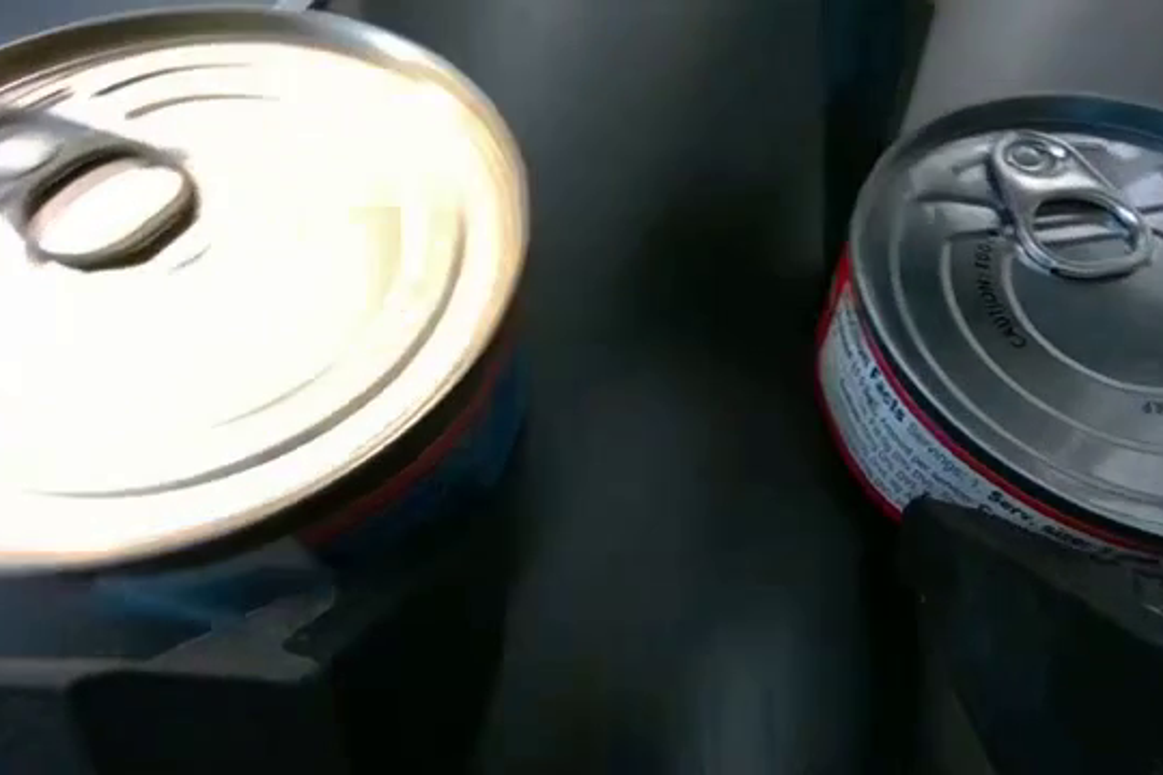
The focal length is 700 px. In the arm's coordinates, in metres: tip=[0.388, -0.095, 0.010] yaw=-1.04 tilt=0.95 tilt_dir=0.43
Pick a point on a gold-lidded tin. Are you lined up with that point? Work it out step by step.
Gold-lidded tin: at (214, 283)
Where the gripper would land if lowered straight down: (699, 540)
Gap right in the picture: about -0.066 m
Gap up in the picture: about 0.010 m
Picture right, in the arm's axes = (cos(yaw), sin(yaw)) = (cos(-1.04), sin(-1.04)) = (0.506, -0.862)
Picture up, in the arm's axes = (-sin(yaw), cos(yaw)) = (0.862, 0.506)
Move = gap right * picture right + gap up * picture up = -0.066 * (0.506, -0.862) + 0.010 * (0.862, 0.506) = (-0.025, 0.062) m
Goal = tip + move = (0.388, -0.095) + (-0.025, 0.062) = (0.363, -0.033) m
Distance to move = sqrt((-0.025)^2 + 0.062^2) = 0.067 m
Lined up (within 0.02 m)? 0.067 >= 0.02, so no
